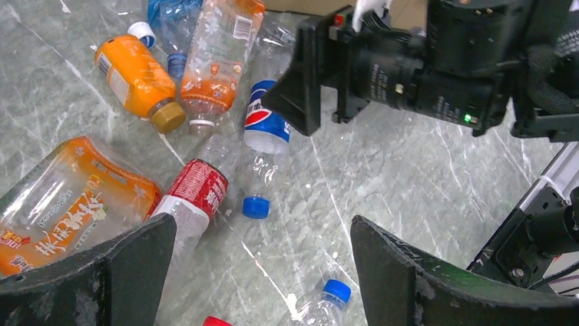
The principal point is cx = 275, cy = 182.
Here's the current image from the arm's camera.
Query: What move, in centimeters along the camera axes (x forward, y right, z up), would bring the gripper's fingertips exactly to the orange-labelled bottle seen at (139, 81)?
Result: (22.5, -14.9, 13.1)
